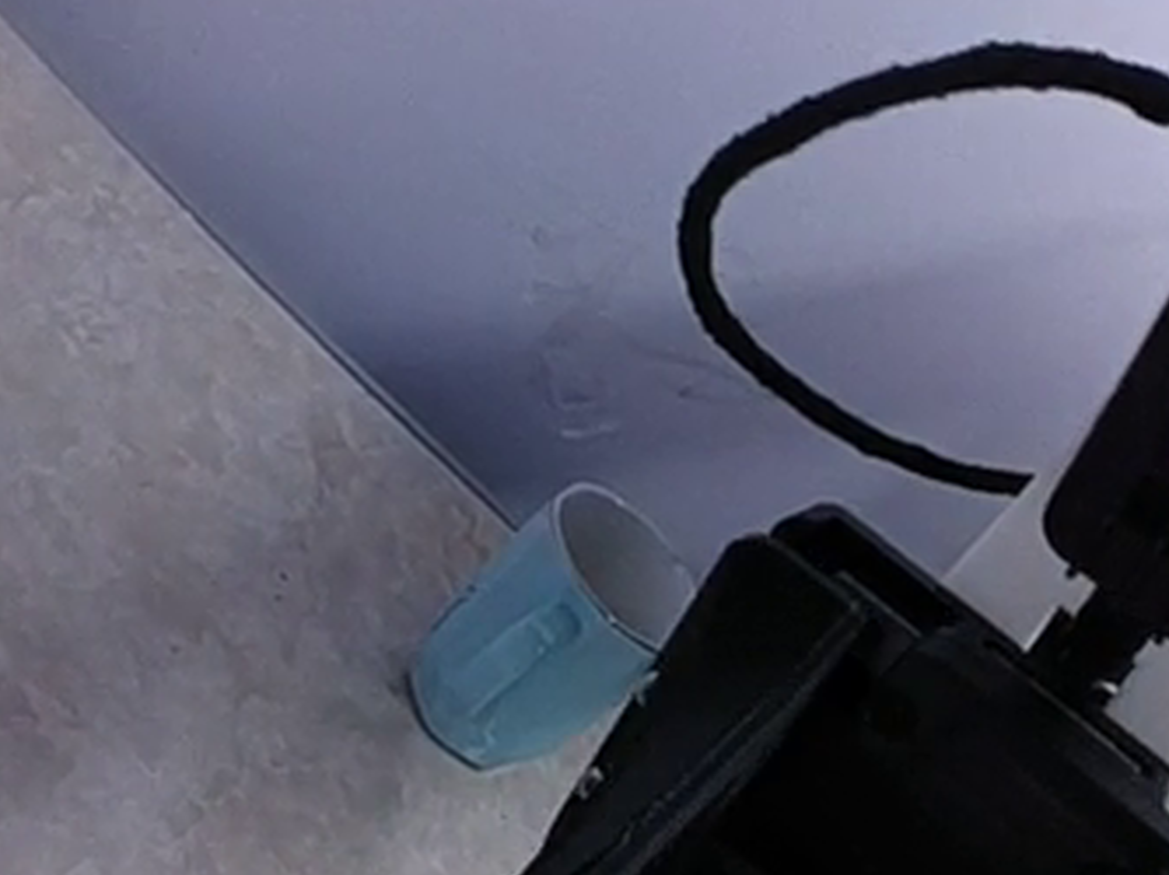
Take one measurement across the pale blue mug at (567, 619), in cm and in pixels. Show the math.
Actual span ≈ 12.7 cm
Opposite edges: (450, 749), (653, 527)
Apparent span = √((653 - 450)² + (749 - 527)²) = 301 px
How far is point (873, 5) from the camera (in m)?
0.621
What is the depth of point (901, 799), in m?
0.174
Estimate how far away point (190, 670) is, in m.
0.425
